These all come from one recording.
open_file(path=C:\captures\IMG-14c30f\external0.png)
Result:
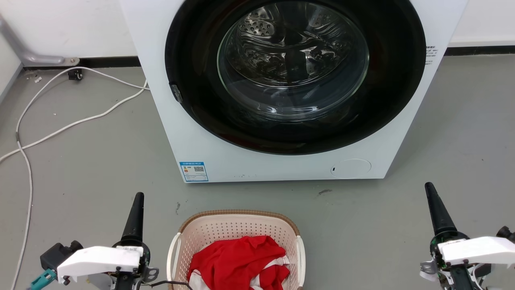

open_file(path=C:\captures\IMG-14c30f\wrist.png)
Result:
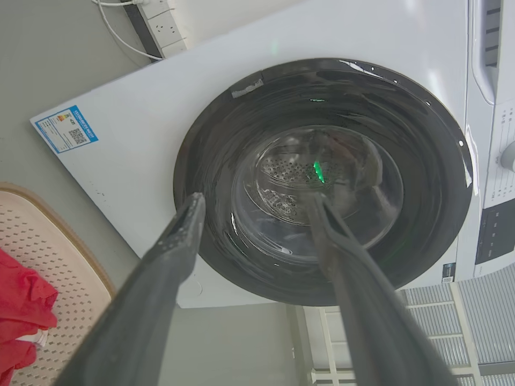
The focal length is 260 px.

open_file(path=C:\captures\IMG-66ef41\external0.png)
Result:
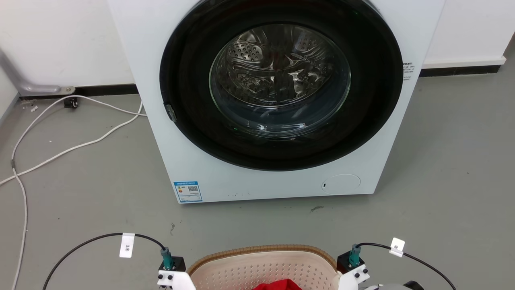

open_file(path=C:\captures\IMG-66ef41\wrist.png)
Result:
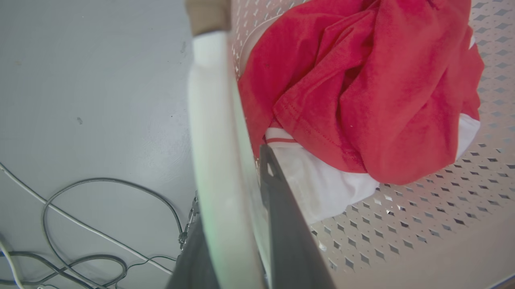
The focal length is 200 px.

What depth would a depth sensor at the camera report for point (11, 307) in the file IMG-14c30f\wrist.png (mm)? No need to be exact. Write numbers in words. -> three hundred sixty millimetres
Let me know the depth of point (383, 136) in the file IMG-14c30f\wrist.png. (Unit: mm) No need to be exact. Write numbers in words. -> three hundred ninety-three millimetres
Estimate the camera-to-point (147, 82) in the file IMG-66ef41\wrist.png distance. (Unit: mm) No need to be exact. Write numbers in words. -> three hundred forty-three millimetres
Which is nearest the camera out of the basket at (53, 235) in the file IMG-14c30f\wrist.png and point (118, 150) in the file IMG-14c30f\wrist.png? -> the basket at (53, 235) in the file IMG-14c30f\wrist.png
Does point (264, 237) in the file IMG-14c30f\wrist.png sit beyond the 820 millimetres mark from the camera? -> nope
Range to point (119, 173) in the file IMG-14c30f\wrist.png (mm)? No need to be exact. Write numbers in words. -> five hundred thirty millimetres
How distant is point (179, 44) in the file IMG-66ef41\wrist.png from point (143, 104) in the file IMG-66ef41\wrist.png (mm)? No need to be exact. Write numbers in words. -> one hundred twenty-five millimetres
